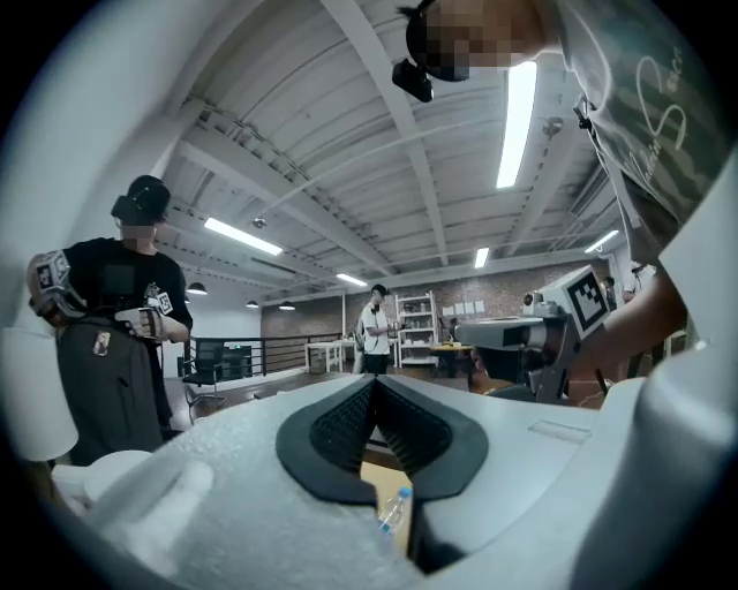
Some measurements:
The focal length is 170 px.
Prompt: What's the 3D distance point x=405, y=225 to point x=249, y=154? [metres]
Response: 2.61

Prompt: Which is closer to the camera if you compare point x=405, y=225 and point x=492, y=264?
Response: point x=405, y=225

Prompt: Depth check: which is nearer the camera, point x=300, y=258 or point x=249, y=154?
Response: point x=249, y=154

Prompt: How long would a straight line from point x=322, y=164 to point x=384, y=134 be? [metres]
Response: 0.78

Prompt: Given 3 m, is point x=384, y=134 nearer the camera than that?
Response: Yes

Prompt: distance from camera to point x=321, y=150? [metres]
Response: 1.53

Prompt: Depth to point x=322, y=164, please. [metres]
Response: 1.71

